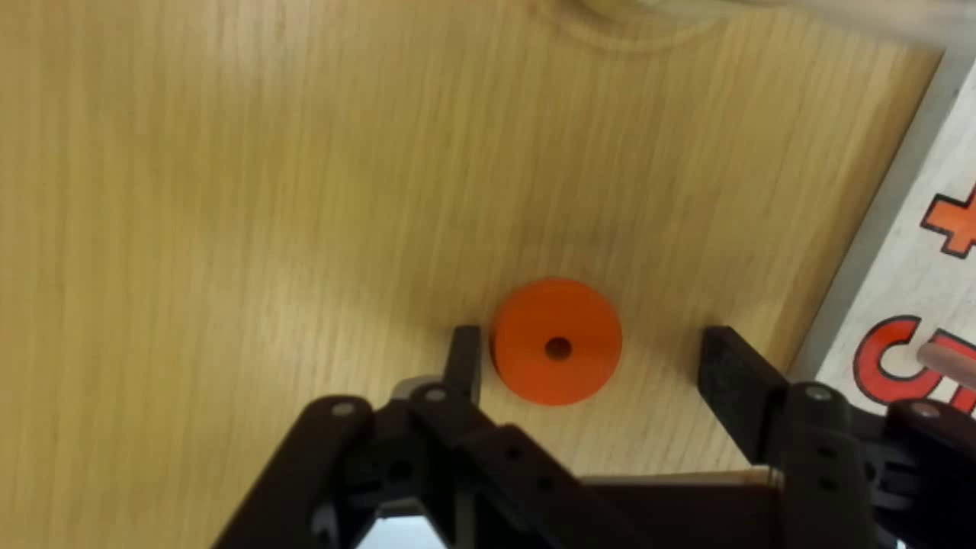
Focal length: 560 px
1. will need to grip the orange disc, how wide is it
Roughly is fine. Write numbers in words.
Four centimetres.
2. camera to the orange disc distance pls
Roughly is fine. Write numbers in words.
Fifteen centimetres.
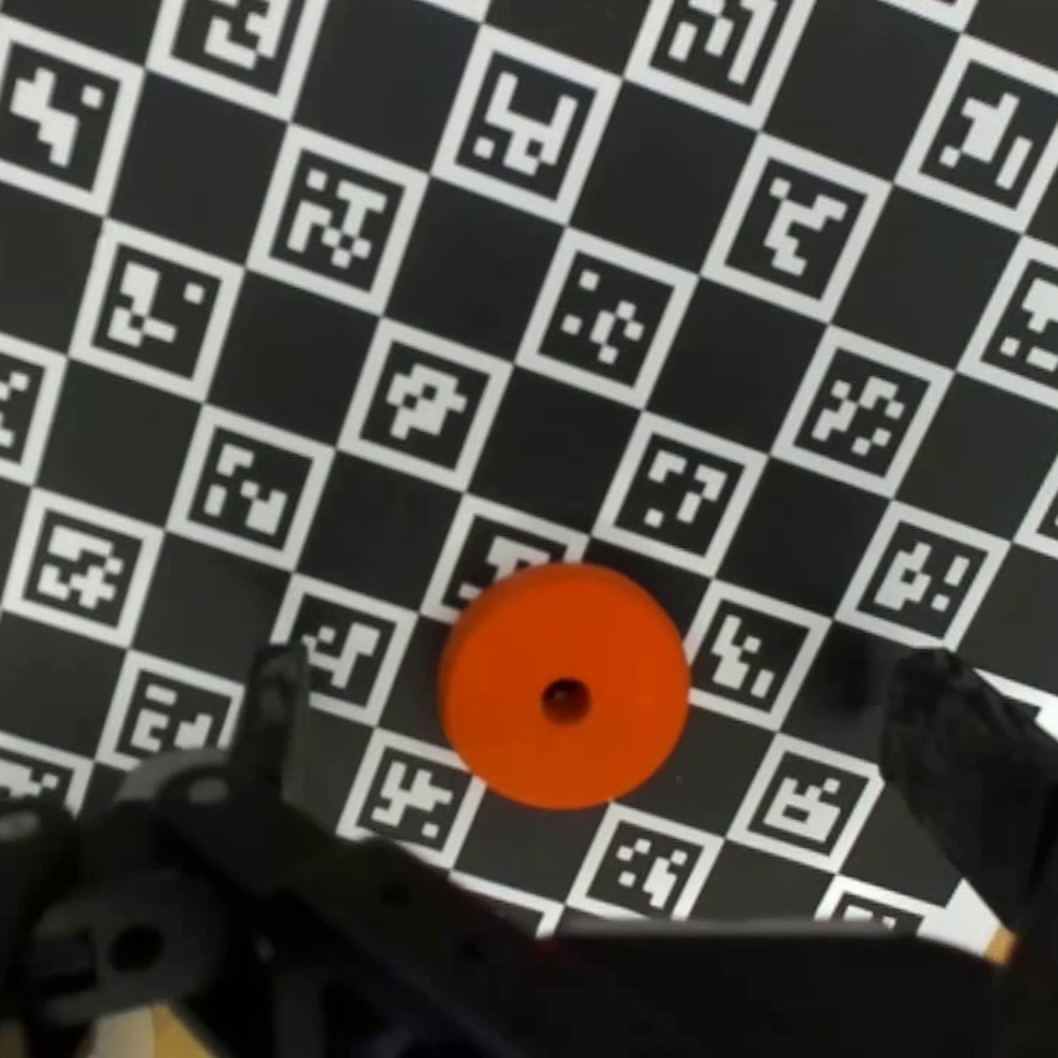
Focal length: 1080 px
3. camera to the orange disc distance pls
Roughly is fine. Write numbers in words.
Sixteen centimetres.
